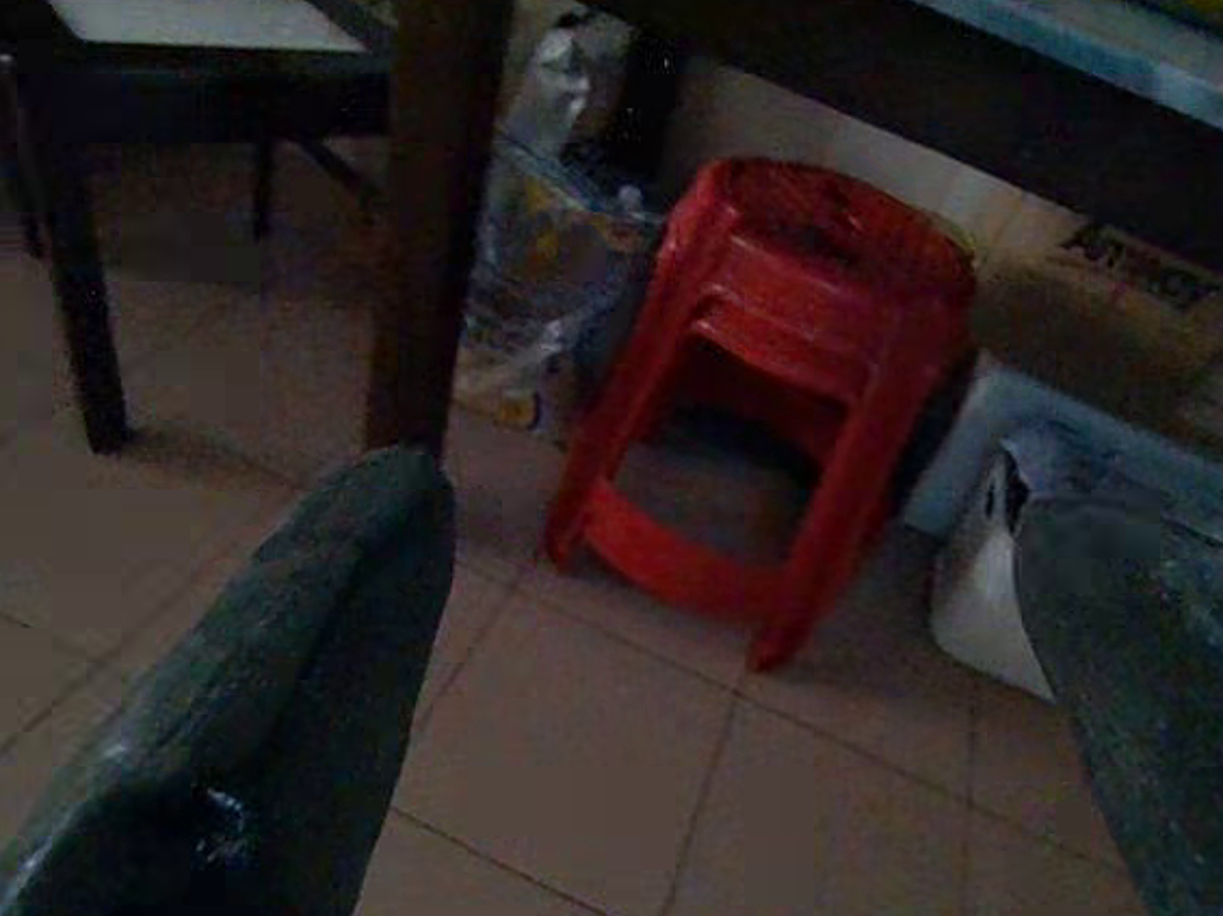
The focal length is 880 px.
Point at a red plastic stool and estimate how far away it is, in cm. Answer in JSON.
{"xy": [808, 302], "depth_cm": 74.9}
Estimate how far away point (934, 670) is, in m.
1.063
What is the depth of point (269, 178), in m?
1.277
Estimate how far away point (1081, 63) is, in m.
0.495
